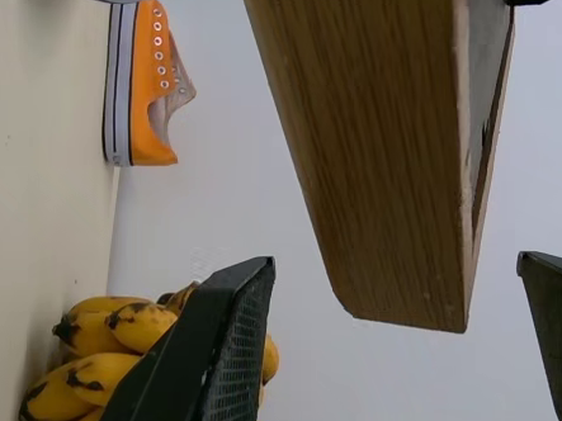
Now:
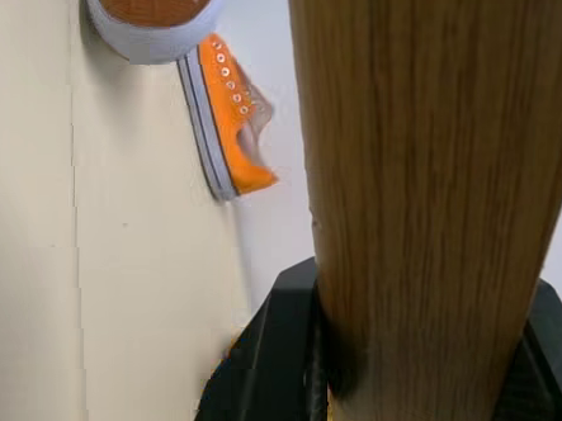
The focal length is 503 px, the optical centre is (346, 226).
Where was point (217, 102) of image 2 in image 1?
[140, 67]
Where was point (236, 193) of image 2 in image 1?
[129, 161]
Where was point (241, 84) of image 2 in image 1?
[170, 58]
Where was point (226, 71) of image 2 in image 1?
[159, 41]
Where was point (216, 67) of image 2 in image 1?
[149, 33]
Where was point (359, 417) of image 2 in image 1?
on the gripper
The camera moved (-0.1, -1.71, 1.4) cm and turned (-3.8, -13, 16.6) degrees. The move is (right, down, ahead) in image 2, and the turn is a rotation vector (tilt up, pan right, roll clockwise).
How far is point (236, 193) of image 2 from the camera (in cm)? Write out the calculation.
Match in image 1: (129, 161)
Lens distortion: small
Without the rotation = (129, 161) rotated by (3.8, 13, -16.6) degrees = (239, 178)
Shift in y = 178 − 193 = -15 px
Pixels from centre = 178 − 226 = -48 px
Depth = (focal length × move down − pixels from centre × move ahead) / shift = (503 × (-1.71) − (-48) × 1.4) / (-15) = (-860.13 − (-67.2)) / (-15) = -792.93 / (-15) = 52.9 cm
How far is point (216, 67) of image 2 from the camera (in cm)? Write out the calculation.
Match in image 1: (149, 33)
Lens distortion: small
Without the rotation = (149, 33) rotated by (3.8, 13, -16.6) degrees = (219, 55)
Shift in y = 55 − 67 = -12 px
Pixels from centre = 55 − 226 = -171 px
Depth = (focal length × move down − pixels from centre × move ahead) / shift = (503 × (-1.71) − (-171) × 1.4) / (-12) = (-860.13 − (-239.4)) / (-12) = -620.73 / (-12) = 51.7 cm
